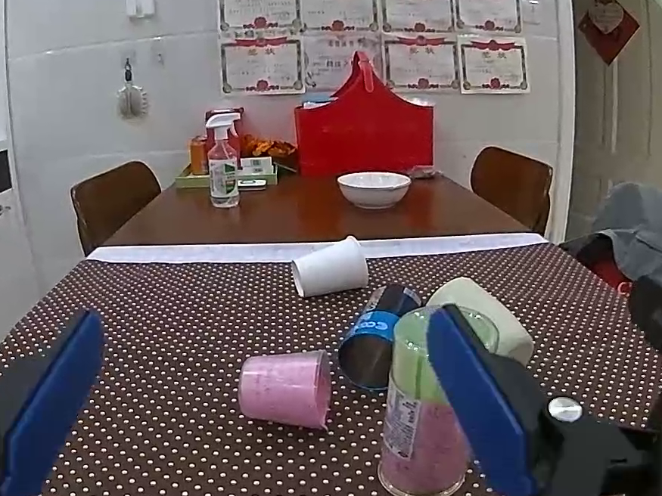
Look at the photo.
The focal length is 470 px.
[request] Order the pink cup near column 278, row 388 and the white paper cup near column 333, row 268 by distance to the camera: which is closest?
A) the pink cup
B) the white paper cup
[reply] A
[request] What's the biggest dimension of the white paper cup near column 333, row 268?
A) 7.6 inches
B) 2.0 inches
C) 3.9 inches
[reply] C
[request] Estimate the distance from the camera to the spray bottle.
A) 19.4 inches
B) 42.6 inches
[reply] B
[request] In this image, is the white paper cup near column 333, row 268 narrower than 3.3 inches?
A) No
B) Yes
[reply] B
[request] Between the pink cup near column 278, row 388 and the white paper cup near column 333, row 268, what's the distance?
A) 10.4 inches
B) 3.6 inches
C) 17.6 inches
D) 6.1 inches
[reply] A
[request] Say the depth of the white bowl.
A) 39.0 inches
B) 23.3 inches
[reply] A
